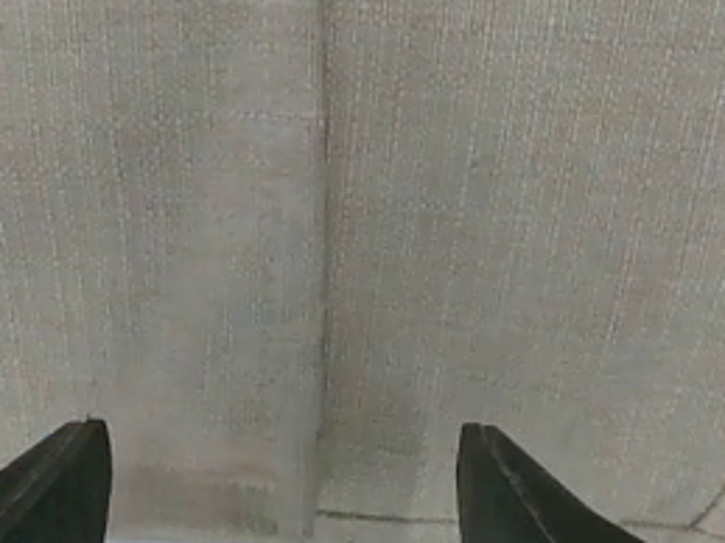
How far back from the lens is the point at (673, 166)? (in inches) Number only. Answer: 6.3
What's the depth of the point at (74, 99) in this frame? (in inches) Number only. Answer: 6.3
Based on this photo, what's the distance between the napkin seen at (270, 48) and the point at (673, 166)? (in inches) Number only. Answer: 2.4
